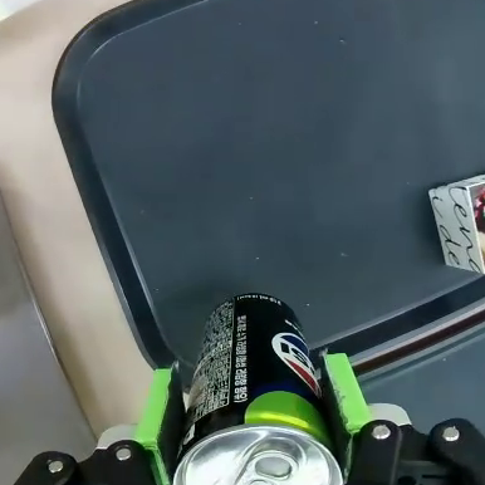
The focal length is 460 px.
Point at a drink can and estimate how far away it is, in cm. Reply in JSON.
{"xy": [259, 474], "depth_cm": 10.5}
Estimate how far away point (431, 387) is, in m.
0.284
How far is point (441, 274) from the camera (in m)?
0.277
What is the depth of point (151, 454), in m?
0.104
